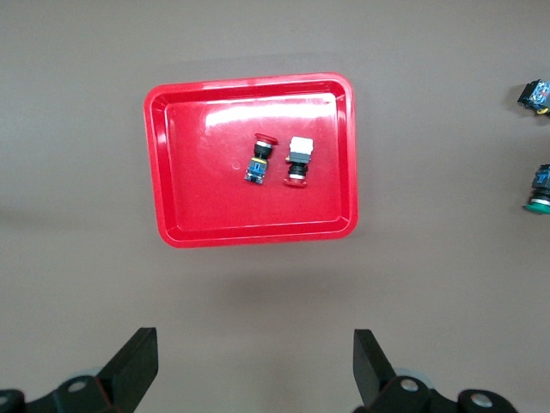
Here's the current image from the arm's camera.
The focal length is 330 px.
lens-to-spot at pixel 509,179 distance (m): 0.560
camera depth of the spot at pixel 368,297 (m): 0.596
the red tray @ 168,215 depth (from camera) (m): 0.559
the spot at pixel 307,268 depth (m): 0.589
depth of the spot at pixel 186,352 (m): 0.618
